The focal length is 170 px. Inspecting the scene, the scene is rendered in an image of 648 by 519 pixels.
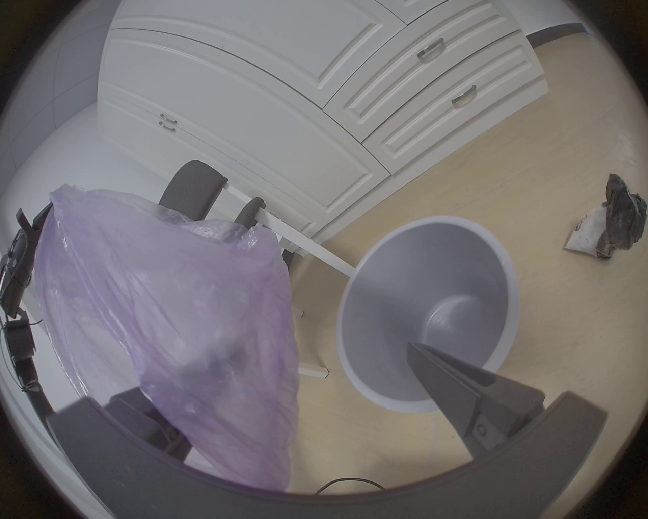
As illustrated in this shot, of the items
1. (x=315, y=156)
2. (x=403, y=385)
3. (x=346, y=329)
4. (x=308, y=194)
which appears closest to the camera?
(x=403, y=385)

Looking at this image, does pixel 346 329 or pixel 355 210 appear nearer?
pixel 346 329

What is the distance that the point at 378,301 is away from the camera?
0.301 metres

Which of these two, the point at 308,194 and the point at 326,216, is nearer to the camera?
the point at 308,194

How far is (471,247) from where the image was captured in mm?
172

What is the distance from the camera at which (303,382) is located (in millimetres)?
589

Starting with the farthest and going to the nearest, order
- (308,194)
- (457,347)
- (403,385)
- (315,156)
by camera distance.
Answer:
1. (308,194)
2. (315,156)
3. (457,347)
4. (403,385)

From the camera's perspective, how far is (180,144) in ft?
1.971

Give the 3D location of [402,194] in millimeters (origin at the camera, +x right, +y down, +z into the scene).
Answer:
(330, -274, 669)

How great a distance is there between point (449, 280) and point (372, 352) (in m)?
0.195

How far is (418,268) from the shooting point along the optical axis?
0.283 metres

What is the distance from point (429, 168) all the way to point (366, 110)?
338mm

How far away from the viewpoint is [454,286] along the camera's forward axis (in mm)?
294

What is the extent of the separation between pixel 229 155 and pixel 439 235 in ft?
2.797

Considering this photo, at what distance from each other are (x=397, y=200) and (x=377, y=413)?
0.731 m

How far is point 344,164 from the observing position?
0.644 m

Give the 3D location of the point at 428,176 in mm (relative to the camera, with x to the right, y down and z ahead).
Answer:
(406, -323, 578)

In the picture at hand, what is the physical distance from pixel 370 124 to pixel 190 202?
708mm

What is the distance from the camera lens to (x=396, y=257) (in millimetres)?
275

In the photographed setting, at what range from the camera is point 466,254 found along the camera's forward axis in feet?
0.644

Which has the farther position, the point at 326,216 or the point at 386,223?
the point at 326,216

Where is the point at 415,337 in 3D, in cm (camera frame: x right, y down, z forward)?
(20.1, 16.6, 33.6)

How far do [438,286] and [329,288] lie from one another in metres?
0.518
